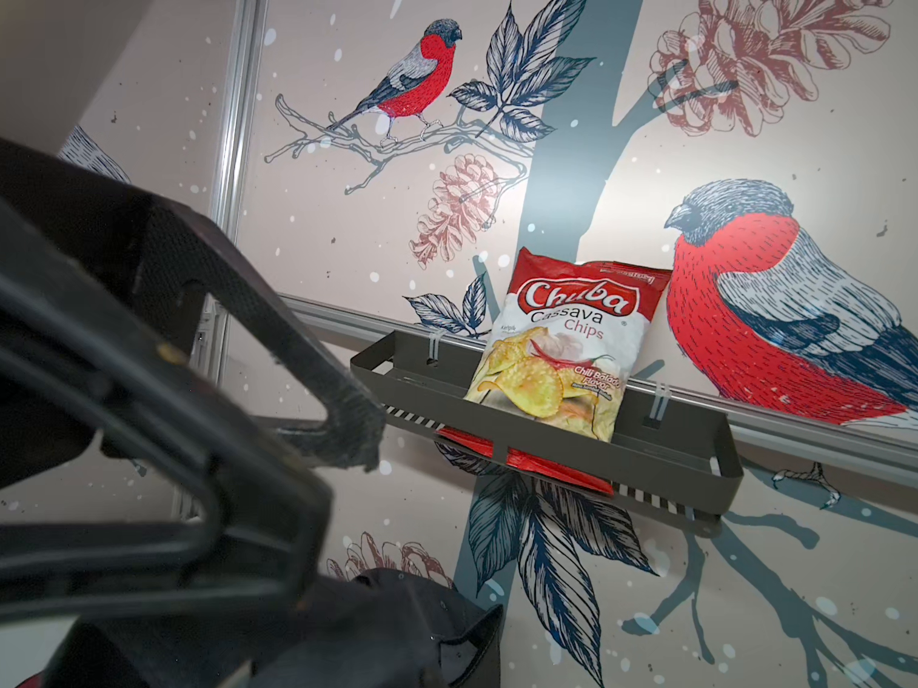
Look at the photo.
**Question:** Do you know how wide the chip bag is?
a. 3.2 inches b. 6.3 inches c. 0.8 inches d. 1.6 inches
**Answer:** b.

**Question:** Camera distance of the chip bag?
a. 18.0 inches b. 8.9 inches
**Answer:** a.

